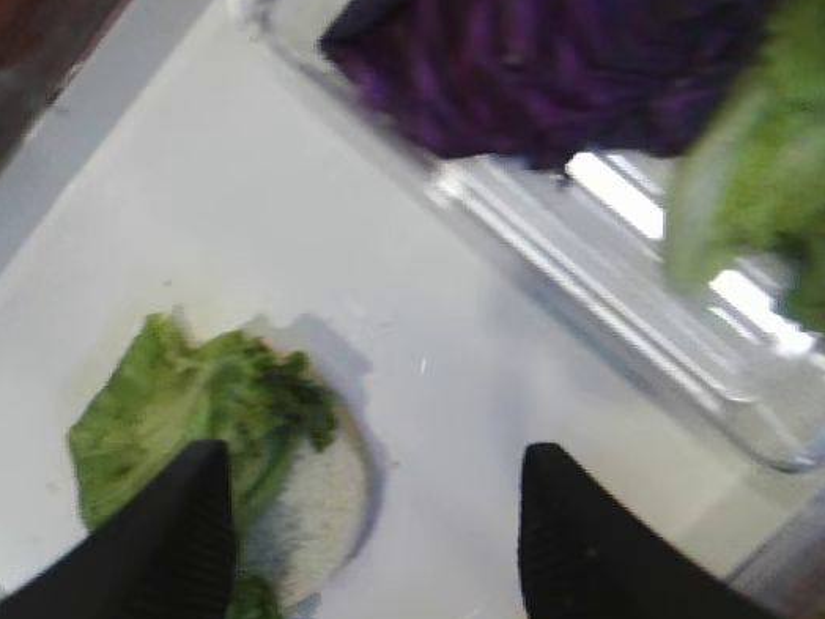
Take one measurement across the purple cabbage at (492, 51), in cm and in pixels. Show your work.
Actual span ≈ 12.1 cm
Endpoints: (325, 51), (753, 51)
Span in pixels = 753 - 325 = 428 px
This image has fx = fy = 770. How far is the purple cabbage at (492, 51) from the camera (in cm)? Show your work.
Distance from the camera = focal length × actual span / span in pixels = 770 × 12.1 / 428 = 21.8 cm
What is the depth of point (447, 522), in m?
0.257
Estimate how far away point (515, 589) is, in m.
0.255
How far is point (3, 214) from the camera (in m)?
0.276
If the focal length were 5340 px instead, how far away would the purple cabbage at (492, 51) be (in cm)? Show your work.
Distance from the camera = focal length × actual span / span in pixels = 5340 × 12.1 / 428 = 151.0 cm
